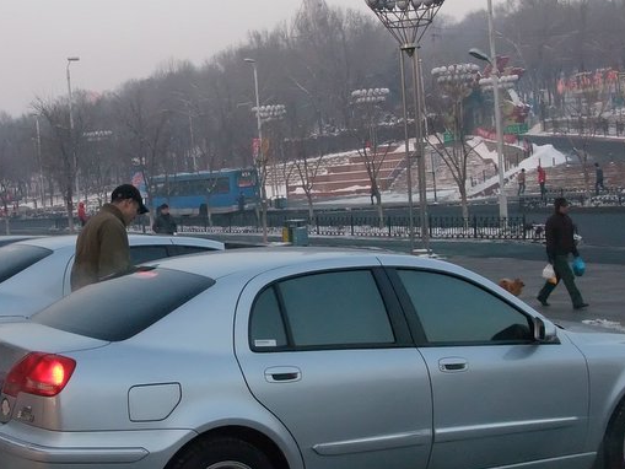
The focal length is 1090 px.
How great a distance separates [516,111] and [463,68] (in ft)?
15.6

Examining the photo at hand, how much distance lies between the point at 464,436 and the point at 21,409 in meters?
2.27

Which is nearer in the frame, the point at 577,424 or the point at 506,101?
the point at 577,424

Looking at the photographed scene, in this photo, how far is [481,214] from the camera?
157ft

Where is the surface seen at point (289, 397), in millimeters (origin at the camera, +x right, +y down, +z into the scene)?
(-112, 772, 5144)

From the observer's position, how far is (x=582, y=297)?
57.4ft

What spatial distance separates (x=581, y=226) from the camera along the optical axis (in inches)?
1516

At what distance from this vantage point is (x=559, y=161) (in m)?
76.7

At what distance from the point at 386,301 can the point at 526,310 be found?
37.9 inches

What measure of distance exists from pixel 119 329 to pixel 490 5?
36.1 metres

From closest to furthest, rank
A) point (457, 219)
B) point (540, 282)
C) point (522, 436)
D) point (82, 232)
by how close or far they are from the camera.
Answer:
point (522, 436), point (82, 232), point (540, 282), point (457, 219)

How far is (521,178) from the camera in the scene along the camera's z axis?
206ft

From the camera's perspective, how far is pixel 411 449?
5.50 meters

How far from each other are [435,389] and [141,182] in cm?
5364

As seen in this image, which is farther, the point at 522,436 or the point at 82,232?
the point at 82,232

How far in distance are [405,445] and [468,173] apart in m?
73.9

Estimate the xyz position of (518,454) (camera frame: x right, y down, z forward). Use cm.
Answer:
(109, 118, 590)

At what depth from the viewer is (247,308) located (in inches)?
210

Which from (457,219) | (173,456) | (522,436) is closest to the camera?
(173,456)

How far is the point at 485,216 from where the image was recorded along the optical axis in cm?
4294

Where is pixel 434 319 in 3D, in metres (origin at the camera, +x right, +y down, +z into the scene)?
(0.65, 0.46, 5.89)

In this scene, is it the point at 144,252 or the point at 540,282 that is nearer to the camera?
the point at 144,252

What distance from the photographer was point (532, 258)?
26.9 meters
